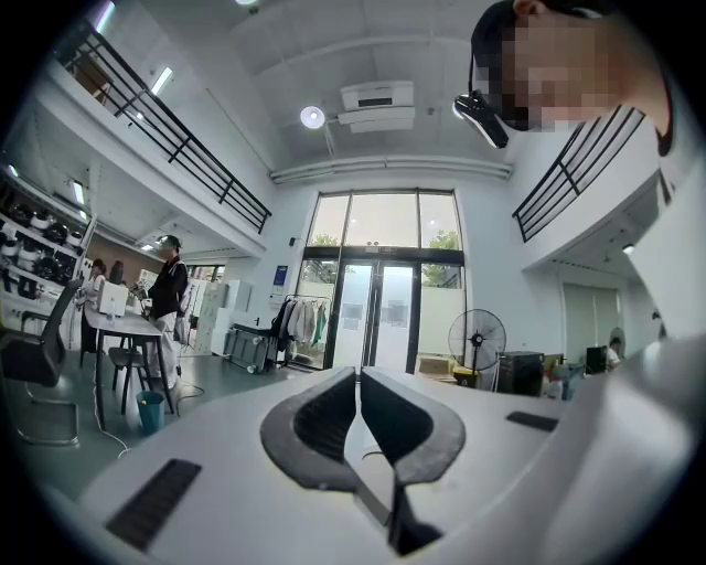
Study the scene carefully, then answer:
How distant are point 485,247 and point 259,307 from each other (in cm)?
497.6

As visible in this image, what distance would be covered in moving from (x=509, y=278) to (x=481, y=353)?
1814 mm

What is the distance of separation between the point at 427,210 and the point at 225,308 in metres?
5.126

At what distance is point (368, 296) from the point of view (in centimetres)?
332.5

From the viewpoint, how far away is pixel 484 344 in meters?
1.780

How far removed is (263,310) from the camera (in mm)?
3399

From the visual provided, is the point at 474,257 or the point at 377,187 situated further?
the point at 377,187

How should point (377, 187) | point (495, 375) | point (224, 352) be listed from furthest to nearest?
point (377, 187) > point (224, 352) > point (495, 375)

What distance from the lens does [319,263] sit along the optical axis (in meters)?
3.760

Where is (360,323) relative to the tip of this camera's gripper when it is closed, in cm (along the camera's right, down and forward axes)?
(7.1, 76.1, 310.9)

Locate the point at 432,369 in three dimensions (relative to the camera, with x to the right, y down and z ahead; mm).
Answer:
(1205, 1361, 2307)

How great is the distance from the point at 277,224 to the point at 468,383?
5235 millimetres

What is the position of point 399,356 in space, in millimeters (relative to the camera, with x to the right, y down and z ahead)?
(818, 1395, 2912)

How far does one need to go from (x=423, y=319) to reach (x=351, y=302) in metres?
1.444

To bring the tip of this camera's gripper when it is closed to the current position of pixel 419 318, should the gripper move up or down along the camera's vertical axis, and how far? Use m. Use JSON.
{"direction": "down", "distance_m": 0.624}

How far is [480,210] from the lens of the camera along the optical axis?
118.46 inches

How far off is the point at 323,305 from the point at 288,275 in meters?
1.117

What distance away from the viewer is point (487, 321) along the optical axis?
70.64 inches

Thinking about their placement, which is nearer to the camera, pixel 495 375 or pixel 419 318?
pixel 495 375

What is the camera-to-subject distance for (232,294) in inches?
129.06

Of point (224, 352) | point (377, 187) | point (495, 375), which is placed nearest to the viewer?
point (495, 375)

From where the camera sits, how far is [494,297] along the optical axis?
2.532m

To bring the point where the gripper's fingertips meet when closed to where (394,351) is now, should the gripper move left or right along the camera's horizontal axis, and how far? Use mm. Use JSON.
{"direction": "right", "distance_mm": 711}

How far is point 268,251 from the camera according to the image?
3815 mm

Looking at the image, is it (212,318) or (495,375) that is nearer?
(495,375)

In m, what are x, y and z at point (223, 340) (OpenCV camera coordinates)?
(-2.797, 1.219, 2.856)

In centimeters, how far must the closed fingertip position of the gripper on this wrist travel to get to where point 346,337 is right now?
326.2
